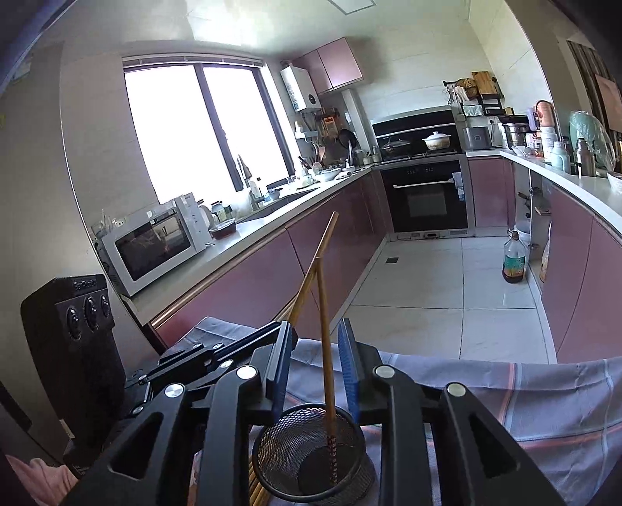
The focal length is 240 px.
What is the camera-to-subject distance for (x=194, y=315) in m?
0.699

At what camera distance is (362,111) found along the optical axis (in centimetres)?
224.0

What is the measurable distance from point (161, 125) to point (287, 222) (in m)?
1.138

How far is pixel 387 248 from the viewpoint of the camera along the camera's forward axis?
224.5cm

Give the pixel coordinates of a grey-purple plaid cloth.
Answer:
[505, 389]

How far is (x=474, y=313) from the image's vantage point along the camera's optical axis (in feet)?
3.781

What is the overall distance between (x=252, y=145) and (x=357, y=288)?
4.946 ft

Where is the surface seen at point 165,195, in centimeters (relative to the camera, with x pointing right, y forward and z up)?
(-90.3, 121.4, 45.5)

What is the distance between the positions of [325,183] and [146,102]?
1.475 meters

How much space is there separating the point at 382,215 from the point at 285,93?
1.599 metres

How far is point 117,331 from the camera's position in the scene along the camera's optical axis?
1.399ft

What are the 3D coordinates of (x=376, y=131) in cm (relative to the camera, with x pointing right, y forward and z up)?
(68.6, 221.7, 149.1)

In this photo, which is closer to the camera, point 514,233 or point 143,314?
point 143,314

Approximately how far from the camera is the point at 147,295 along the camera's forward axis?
26.26 inches

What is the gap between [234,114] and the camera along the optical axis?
164.8cm

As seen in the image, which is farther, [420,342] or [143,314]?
[420,342]

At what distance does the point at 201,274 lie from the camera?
2.406 ft

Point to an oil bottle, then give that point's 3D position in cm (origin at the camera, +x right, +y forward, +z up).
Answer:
(515, 261), at (129.7, 111.6, 5.1)

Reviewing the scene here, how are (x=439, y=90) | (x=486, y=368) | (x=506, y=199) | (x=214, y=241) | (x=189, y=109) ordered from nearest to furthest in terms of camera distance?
(x=486, y=368) → (x=214, y=241) → (x=189, y=109) → (x=506, y=199) → (x=439, y=90)

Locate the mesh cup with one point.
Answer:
[280, 440]
